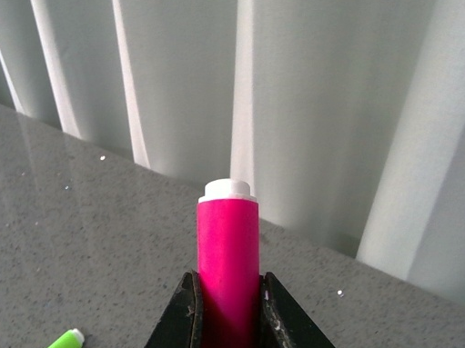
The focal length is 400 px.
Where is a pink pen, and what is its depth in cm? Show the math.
Pixel: (227, 206)
Opposite edges: (203, 293), (258, 293)
Apparent size = 258 - 203 = 55 px
Real size: about 1.2 cm
Distance = focal length * real size / apparent size = 400 * 1.2 / 55 = 8.7 cm
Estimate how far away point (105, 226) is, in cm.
43.3
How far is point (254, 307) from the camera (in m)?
0.09
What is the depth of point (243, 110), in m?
0.36
